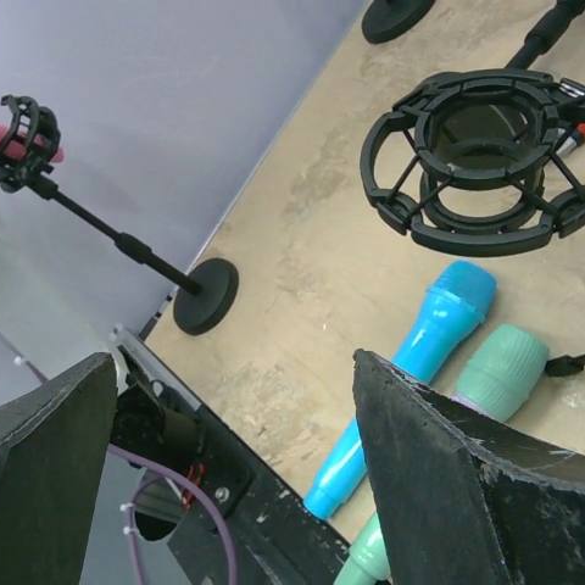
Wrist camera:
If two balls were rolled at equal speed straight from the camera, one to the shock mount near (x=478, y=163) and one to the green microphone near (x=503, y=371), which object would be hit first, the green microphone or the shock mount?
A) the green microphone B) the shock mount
B
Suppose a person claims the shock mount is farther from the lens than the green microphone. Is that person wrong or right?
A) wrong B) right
A
